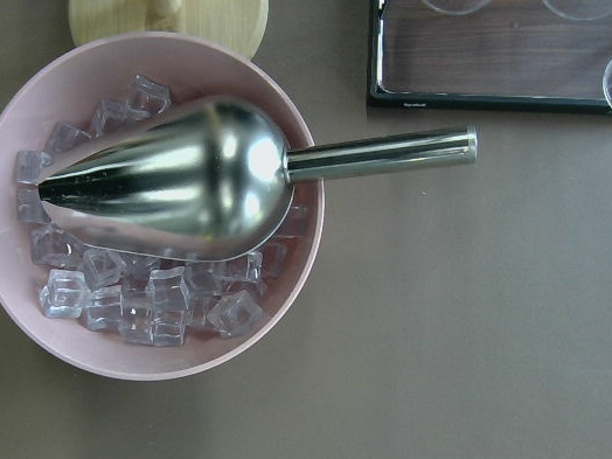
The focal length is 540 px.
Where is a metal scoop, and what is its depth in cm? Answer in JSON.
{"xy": [192, 186], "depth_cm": 29.2}
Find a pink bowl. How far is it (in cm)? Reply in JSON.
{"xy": [197, 69], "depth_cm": 33.0}
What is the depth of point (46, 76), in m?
0.315
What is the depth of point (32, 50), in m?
0.418
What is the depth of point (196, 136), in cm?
29.2
